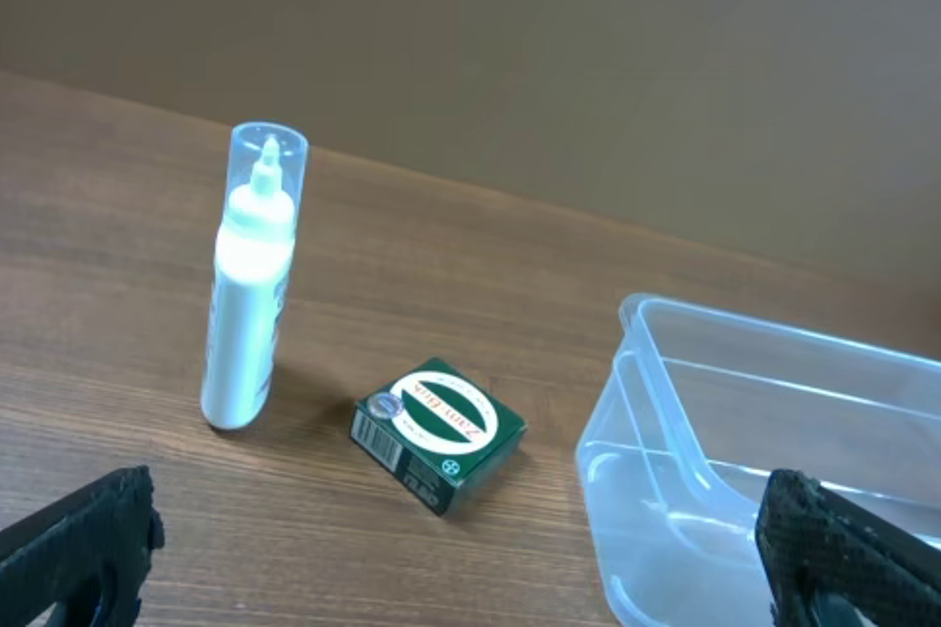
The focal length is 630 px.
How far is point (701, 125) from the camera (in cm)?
59.5
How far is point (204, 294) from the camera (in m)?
0.38
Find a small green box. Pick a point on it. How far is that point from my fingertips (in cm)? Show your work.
Where the fingertips would meet: at (454, 501), depth ≈ 9.5 cm
Small green box: at (435, 429), depth ≈ 29.8 cm
Forward = object depth - fingertip depth = 29.8 - 9.5 = 20.3 cm
Right of the fingertips ≈ -1.1 cm
Down from the fingertips ≈ 3.8 cm
Total distance = sqrt(forward^2 + right^2 + down^2) = sqrt(20.3^2 + (-1.1)^2 + 3.8^2) = 20.7 cm
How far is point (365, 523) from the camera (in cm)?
27.6
